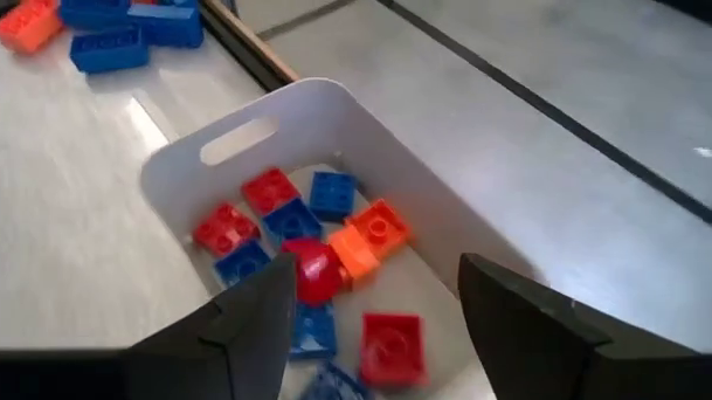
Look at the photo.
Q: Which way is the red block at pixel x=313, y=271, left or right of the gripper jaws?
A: Left
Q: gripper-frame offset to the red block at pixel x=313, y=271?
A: Left 1.0 inches, then down 2.3 inches, then forward 4.0 inches
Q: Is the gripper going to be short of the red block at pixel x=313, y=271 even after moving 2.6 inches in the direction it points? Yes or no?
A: Yes
